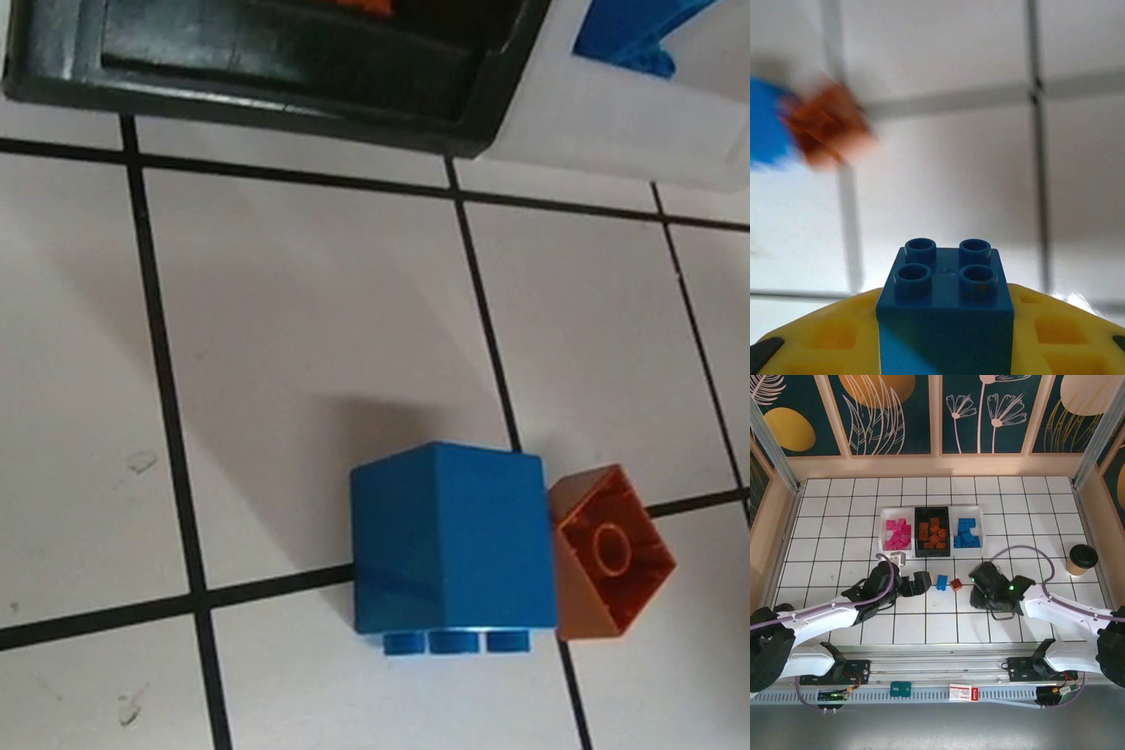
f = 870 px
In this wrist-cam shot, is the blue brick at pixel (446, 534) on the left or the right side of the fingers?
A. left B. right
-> B. right
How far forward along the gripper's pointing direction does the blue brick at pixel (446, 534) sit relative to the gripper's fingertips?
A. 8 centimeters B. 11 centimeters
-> A. 8 centimeters
